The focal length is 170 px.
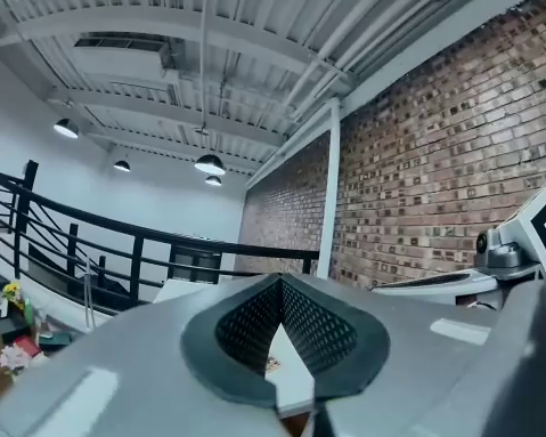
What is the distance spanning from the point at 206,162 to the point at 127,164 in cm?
381.2

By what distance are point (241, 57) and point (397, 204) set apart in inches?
88.56

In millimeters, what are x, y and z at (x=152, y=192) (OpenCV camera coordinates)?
(-3892, -735, 4892)

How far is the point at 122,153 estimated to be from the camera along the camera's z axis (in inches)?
174.38

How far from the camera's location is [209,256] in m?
6.436

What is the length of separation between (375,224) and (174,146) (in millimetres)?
5132

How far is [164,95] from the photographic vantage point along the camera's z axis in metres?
2.248

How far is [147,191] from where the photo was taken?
484.0 cm

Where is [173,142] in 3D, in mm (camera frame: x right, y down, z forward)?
(-2851, -2085, 4215)

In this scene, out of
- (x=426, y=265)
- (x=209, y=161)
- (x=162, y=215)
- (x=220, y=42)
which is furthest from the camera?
(x=162, y=215)

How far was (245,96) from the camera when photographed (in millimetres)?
2188

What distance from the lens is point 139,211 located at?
187.49 inches

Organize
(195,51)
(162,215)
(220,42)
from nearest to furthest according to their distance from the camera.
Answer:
1. (220,42)
2. (195,51)
3. (162,215)

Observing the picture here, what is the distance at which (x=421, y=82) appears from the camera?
0.714m

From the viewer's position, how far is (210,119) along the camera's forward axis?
2723 mm

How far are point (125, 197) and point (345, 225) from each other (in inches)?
245.42

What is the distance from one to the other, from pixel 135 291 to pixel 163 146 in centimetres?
444.9

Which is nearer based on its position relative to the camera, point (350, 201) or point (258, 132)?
point (350, 201)

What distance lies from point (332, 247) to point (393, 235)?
0.636m

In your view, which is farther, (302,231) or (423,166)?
(302,231)

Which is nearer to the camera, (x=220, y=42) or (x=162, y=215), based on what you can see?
(x=220, y=42)

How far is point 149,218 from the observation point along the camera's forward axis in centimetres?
489.1

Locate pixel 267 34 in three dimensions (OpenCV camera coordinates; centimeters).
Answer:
(-7.8, -174.4, 110.1)
